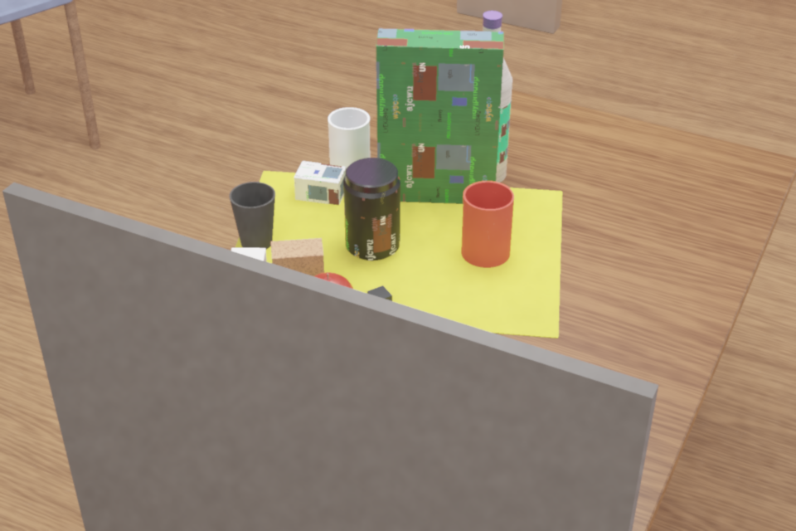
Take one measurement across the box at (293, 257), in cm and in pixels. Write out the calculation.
Actual size ≈ 7.6 cm
Edge pixels: (272, 259), (323, 256)
Size in the image = √((323 - 272)² + (259 - 256)²) = 51 px
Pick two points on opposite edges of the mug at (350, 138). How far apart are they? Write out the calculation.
Actual size ≈ 6.8 cm
Edge pixels: (329, 138), (369, 138)
Size in the image = 369 - 329 = 40 px
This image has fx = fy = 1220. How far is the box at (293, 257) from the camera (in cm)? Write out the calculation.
Distance = focal length × actual size / size in the image = 1220 × 7.6 / 51 = 181.8 cm
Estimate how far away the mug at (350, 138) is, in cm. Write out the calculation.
Distance = focal length × actual size / size in the image = 1220 × 6.8 / 40 = 207.4 cm
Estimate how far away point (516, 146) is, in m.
2.183
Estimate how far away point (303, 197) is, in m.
2.041
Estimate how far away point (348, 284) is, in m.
1.773
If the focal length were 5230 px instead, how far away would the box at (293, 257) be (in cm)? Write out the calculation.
Distance = focal length × actual size / size in the image = 5230 × 7.6 / 51 = 779.4 cm
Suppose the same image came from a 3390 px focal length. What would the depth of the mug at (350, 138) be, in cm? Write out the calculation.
Distance = focal length × actual size / size in the image = 3390 × 6.8 / 40 = 576.3 cm
